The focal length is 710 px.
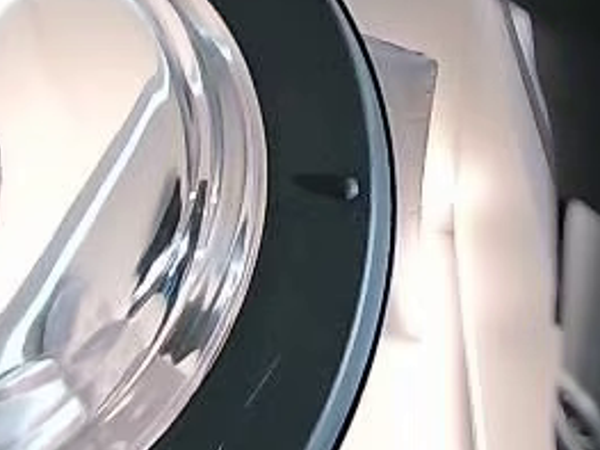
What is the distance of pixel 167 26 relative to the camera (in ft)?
0.998

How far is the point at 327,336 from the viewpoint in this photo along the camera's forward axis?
0.287 meters

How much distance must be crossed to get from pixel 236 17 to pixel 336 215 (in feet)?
0.358

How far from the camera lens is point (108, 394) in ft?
0.911

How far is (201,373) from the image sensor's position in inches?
11.15

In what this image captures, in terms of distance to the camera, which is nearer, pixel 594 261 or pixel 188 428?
pixel 594 261

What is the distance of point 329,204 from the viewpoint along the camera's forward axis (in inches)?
11.89

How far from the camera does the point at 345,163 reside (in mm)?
307

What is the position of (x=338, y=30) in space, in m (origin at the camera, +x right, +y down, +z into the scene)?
(0.018, -0.091, 0.329)

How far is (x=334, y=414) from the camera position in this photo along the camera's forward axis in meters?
0.283

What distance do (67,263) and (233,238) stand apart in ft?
0.222

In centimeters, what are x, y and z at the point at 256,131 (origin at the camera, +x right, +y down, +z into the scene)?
(-1.9, -4.1, 31.0)

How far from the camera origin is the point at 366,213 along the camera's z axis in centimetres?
30.0

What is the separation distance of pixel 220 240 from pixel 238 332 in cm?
3.7

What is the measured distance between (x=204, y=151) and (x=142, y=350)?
0.274 ft

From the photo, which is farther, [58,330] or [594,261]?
[58,330]

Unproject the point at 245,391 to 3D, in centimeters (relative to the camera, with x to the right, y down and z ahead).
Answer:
(-2.2, 6.3, 28.2)

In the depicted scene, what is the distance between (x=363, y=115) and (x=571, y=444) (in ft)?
0.789

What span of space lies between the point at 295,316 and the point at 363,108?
9.7 centimetres

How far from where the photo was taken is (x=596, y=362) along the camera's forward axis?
0.252 feet
